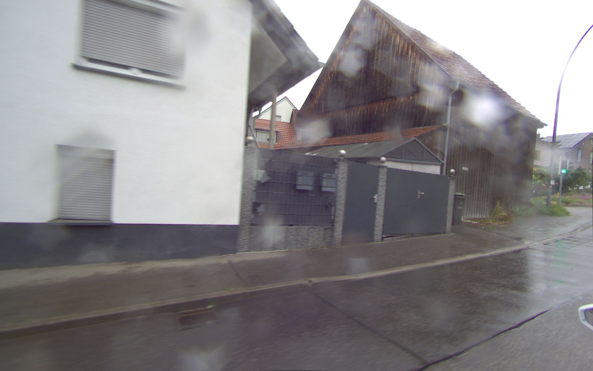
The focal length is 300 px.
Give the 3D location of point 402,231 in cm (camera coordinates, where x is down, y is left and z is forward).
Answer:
(114, -280, 821)

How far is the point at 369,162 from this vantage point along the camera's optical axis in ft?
25.5

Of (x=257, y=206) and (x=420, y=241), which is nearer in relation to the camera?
(x=257, y=206)

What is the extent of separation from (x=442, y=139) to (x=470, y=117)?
7.45ft

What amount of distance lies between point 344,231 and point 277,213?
1.76 m

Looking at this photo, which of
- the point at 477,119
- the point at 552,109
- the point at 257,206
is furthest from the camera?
the point at 552,109

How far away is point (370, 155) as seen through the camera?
7.58m

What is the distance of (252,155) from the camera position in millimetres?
5727

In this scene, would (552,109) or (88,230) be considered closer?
(88,230)

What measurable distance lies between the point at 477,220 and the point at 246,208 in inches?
392

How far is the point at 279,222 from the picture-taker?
6.16 m

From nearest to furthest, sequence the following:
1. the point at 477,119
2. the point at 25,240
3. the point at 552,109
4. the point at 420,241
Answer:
1. the point at 25,240
2. the point at 420,241
3. the point at 477,119
4. the point at 552,109

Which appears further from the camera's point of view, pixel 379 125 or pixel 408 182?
pixel 379 125

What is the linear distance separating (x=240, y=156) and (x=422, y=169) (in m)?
5.55

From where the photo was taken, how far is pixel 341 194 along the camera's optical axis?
6841 mm

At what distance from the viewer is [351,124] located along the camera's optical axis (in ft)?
49.4

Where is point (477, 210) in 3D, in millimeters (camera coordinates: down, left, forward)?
(960, -7851, 13316)

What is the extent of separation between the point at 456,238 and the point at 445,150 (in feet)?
15.0

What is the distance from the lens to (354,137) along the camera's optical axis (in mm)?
13416

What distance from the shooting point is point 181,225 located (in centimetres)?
512

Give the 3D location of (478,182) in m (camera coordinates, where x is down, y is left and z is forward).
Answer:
(-0.20, -7.82, 13.19)

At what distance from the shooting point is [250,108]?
17.8 ft

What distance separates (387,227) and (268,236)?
3.34 m
